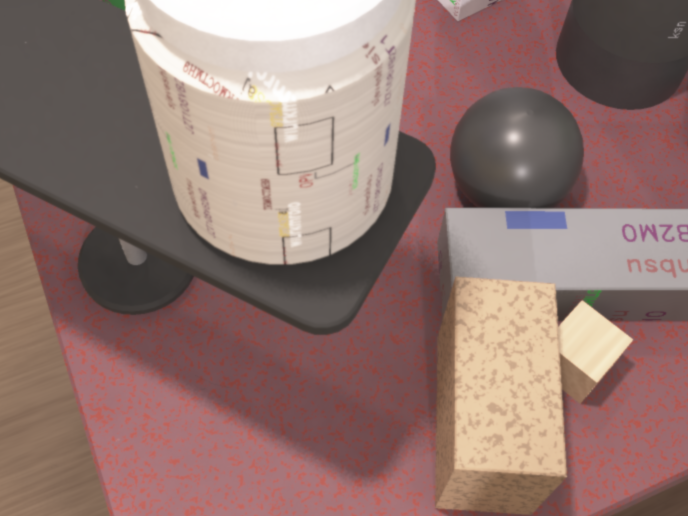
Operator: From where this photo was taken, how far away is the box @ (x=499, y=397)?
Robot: Approximately 13.6 inches.
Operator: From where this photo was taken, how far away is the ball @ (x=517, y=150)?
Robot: Approximately 16.1 inches.
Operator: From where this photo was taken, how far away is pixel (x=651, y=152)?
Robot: Approximately 19.1 inches.
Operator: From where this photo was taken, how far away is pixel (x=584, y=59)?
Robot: Approximately 19.1 inches.
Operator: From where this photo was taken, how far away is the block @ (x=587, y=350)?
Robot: Approximately 15.6 inches.
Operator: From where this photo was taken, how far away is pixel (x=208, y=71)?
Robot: Approximately 8.3 inches.
